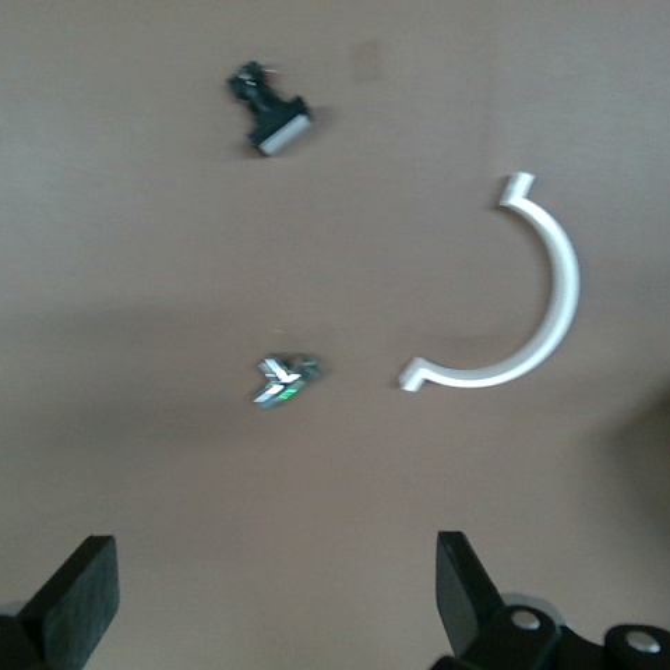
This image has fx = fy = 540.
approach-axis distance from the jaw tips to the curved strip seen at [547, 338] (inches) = 11.0
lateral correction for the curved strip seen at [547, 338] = right
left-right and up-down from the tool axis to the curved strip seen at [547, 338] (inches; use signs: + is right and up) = (7.9, 1.6)
